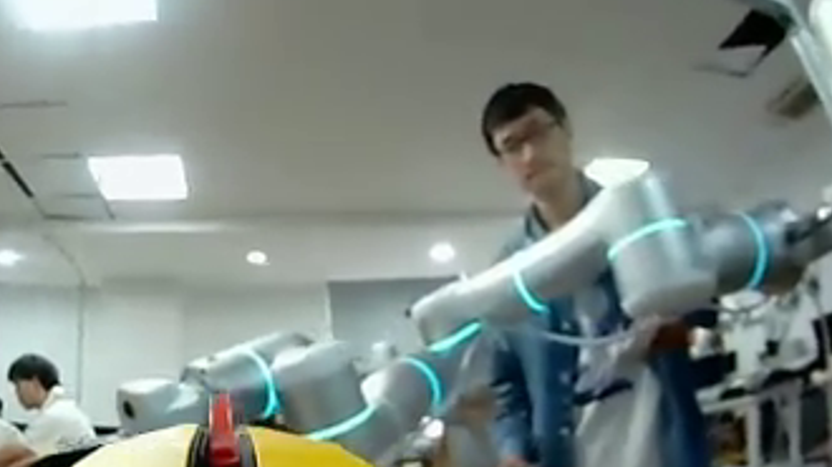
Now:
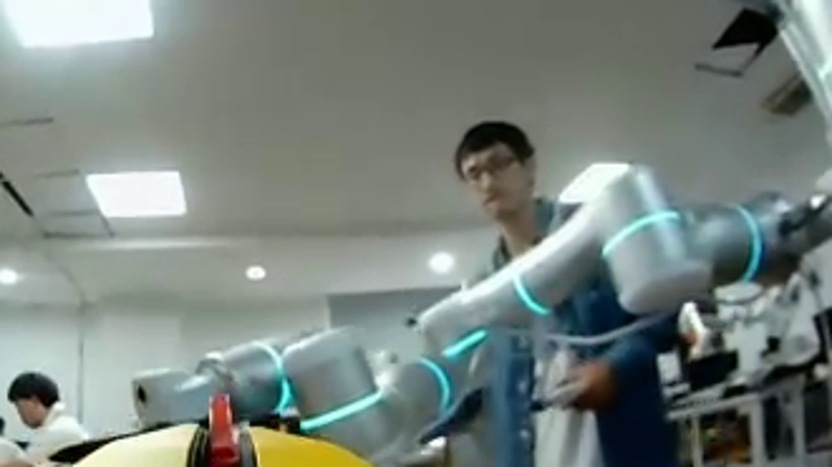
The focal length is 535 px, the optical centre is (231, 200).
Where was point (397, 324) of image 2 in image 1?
[396, 313]
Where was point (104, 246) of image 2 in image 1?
[105, 228]
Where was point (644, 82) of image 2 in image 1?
[650, 77]
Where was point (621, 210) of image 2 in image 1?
[628, 215]
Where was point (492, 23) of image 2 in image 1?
[500, 14]
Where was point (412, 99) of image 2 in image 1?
[417, 88]
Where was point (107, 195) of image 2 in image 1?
[108, 178]
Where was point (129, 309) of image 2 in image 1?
[129, 292]
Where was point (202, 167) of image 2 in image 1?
[205, 153]
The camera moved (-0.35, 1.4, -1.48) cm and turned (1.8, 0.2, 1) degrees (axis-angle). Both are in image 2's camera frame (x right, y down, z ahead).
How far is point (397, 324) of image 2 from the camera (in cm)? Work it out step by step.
In image 1: (396, 313)
Lens distortion: too large to triangulate
Depth ≈ 505.4 cm
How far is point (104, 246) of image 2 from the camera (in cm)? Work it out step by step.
In image 1: (105, 228)
Lens distortion: small
Without the rotation = (105, 228) rotated by (-1.8, -0.2, -1) degrees = (103, 247)
Shift in x = 103 − 104 = -1 px, too small to triangulate
Depth ≈ 407.0 cm
